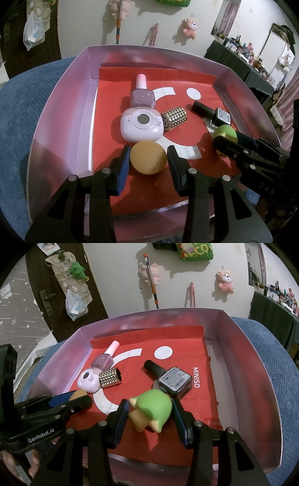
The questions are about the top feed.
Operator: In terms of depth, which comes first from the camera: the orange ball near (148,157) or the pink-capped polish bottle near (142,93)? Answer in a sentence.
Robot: For the orange ball near (148,157) versus the pink-capped polish bottle near (142,93), closer to the camera is the orange ball.
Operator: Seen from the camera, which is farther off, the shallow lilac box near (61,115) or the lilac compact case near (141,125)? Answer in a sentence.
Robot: Between the shallow lilac box near (61,115) and the lilac compact case near (141,125), the greater distance from the camera belongs to the lilac compact case.
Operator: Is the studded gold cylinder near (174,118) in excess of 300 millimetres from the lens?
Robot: no
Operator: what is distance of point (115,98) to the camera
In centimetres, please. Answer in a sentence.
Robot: The estimated depth of point (115,98) from the camera is 17.1 centimetres.
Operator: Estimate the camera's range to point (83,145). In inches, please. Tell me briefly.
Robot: Point (83,145) has a depth from the camera of 4.7 inches.
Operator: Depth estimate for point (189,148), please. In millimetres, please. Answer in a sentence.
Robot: The estimated depth of point (189,148) from the camera is 144 millimetres.
